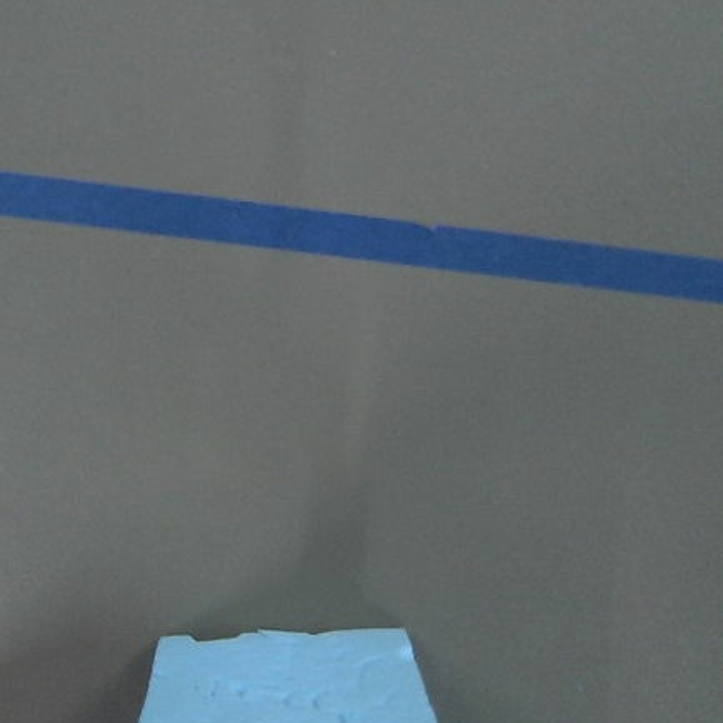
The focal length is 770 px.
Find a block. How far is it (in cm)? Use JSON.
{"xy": [264, 700], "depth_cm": 16.3}
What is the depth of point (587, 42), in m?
0.173
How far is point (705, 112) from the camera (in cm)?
17.5
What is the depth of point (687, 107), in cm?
17.5
